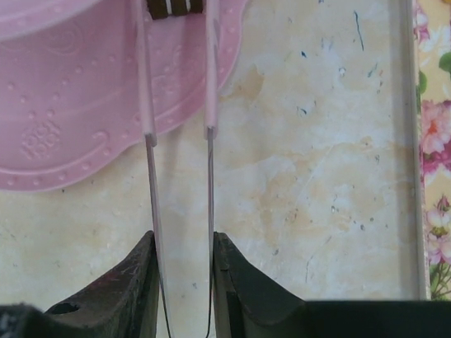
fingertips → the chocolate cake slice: 0.13 meters
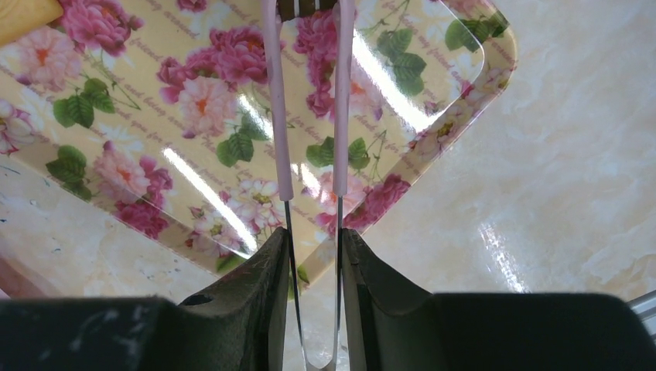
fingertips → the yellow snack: 0.17 meters
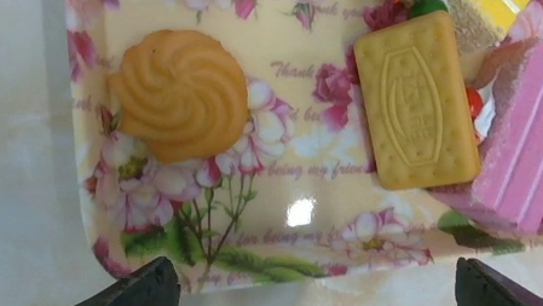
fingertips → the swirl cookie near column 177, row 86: 0.07 meters
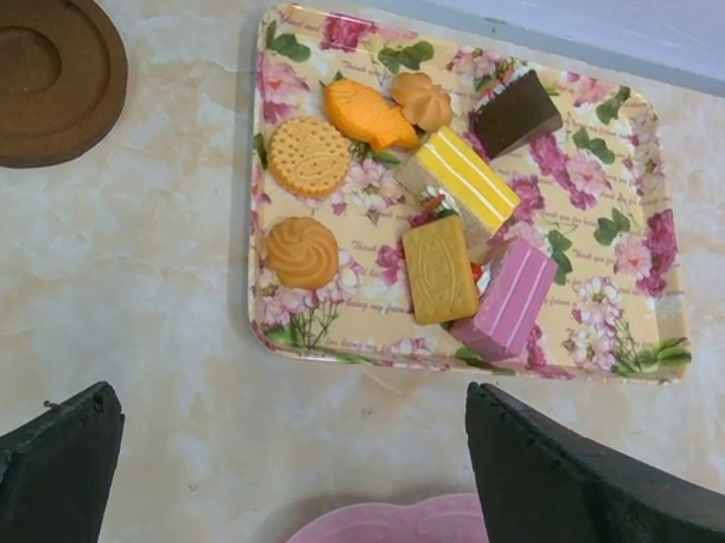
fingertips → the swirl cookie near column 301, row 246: 0.19 meters
